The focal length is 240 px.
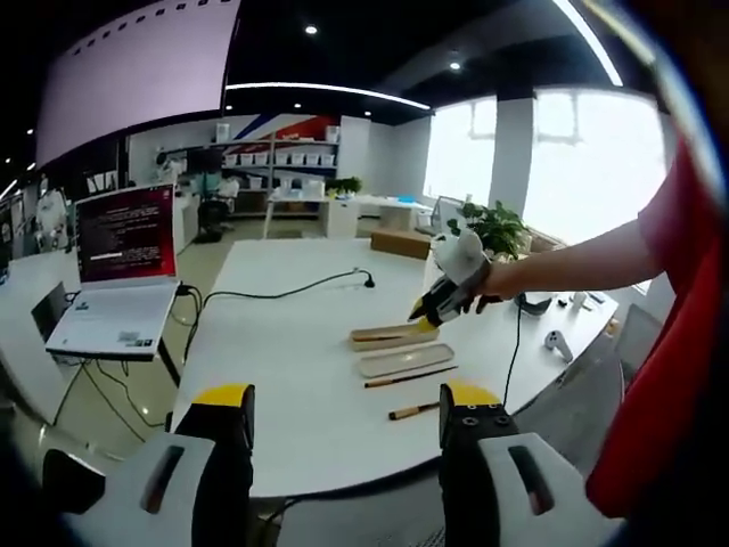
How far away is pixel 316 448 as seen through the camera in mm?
300

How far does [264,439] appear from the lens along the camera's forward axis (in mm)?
298

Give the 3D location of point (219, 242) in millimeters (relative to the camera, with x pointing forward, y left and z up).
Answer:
(3517, 2300, 584)

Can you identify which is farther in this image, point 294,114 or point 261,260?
point 294,114

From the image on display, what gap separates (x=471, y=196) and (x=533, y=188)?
45.17 inches

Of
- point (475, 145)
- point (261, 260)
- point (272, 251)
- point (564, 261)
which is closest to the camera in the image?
point (564, 261)

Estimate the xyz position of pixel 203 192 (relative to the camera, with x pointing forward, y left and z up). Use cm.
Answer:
(328.6, 260.4, 143.9)

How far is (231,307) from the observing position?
0.62 meters

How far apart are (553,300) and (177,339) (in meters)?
2.48

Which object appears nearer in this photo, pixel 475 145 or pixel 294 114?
pixel 475 145

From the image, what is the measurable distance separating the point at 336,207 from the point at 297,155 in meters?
2.79

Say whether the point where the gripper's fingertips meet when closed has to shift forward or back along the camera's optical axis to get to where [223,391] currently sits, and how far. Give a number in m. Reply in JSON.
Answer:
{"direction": "back", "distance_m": 0.035}

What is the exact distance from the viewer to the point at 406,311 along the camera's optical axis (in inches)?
27.65

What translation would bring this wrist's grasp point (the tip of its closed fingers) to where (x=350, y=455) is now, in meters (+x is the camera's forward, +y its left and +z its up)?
(0.170, 0.008, -0.220)

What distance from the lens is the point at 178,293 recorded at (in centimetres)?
44.6

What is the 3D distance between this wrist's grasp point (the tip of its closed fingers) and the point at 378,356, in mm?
416

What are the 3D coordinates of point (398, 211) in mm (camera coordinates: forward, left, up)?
(3652, -636, 1033)

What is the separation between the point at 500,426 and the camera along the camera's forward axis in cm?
6.5

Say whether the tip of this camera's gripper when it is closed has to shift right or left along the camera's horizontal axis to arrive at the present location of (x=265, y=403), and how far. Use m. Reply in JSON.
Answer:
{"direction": "left", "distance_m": 0.159}

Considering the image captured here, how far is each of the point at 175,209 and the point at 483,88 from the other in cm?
512.0

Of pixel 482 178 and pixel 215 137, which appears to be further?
pixel 215 137

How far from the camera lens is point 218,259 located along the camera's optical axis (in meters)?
2.85

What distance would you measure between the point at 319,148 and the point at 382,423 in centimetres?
580.0

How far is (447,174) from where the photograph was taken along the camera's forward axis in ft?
12.64

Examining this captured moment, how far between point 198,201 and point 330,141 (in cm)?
327.7

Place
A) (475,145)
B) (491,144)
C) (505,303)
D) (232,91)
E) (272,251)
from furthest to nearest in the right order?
(232,91) → (475,145) → (491,144) → (272,251) → (505,303)

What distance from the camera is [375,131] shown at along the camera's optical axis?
5.32m
